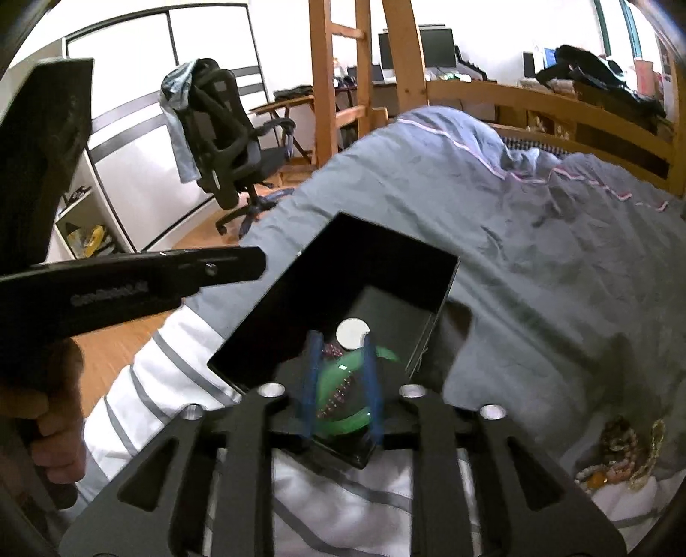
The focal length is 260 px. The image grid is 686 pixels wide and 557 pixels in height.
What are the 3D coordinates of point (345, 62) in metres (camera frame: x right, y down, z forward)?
(0.016, -1.731, 1.617)

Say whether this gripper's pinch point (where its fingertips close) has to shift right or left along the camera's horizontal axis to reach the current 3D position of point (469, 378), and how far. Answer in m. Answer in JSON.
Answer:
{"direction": "right", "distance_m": 0.098}

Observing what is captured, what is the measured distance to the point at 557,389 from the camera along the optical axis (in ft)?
0.491

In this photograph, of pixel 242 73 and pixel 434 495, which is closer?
pixel 434 495

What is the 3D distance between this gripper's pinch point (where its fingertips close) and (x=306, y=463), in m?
0.110

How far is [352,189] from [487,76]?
187.3 cm

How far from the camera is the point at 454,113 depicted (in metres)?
0.484

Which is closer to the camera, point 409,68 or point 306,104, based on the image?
point 409,68

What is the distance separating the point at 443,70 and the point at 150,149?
2.097 m

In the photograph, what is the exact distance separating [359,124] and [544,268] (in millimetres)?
759

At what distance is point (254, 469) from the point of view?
0.047 metres

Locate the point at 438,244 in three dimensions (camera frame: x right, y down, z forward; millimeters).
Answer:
(106, -37, 282)

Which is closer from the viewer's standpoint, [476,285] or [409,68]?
[476,285]

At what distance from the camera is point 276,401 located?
73 millimetres

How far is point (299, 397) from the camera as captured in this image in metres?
0.078

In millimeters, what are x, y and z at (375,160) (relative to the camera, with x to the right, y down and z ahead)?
(49, -181, 382)

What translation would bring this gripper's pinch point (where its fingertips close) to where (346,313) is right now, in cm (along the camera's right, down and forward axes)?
(0.2, -0.2, 12.1)

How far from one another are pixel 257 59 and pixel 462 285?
9.261 ft

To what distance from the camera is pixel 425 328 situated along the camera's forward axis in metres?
0.232

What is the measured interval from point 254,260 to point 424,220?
0.229m

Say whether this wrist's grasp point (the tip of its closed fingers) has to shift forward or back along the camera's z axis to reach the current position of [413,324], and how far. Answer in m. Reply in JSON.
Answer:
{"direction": "forward", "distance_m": 0.108}

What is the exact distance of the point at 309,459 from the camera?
0.532 ft

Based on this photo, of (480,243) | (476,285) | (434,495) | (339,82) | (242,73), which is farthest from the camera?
(242,73)

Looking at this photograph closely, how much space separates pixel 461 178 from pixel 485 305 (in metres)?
0.253

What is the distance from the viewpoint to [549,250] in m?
0.242

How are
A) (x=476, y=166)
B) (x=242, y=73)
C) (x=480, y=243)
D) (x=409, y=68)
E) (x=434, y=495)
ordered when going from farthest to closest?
(x=242, y=73) → (x=409, y=68) → (x=476, y=166) → (x=480, y=243) → (x=434, y=495)

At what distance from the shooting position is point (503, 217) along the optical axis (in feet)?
1.038
